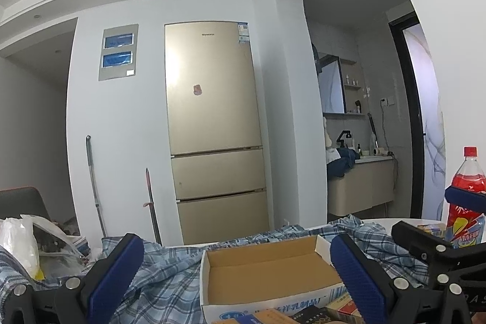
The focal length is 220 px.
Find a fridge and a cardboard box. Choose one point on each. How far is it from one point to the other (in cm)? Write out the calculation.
Fridge: pixel (212, 108), depth: about 120.2 cm
Cardboard box: pixel (287, 277), depth: about 35.8 cm
Difference in the image plane: about 57.3 cm
Depth difference = 120.2 - 35.8 = 84.4 cm
Straight-line distance = sqrt(difference in the image plane^2 + depth difference^2) = sqrt(57.3^2 + 84.4^2) = 102.0 cm
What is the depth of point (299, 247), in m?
0.432
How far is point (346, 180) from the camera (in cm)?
149.0
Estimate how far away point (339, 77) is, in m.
1.943
